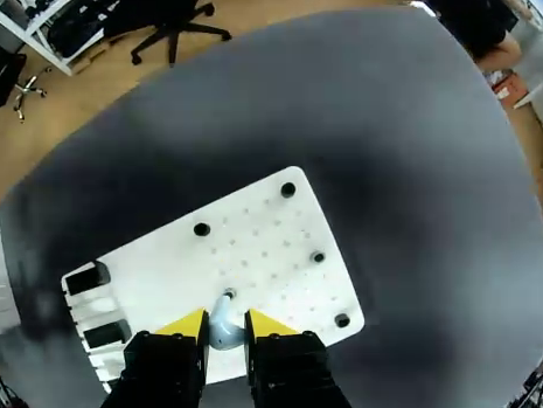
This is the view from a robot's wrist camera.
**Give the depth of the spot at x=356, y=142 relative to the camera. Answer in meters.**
0.226 m

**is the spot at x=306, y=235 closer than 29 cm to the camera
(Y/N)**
Y

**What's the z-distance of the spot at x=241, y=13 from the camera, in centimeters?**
119.3 cm

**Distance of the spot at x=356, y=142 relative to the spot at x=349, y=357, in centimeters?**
20.3 cm

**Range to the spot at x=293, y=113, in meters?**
0.232 m

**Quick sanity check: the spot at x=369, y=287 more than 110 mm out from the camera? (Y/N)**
Y

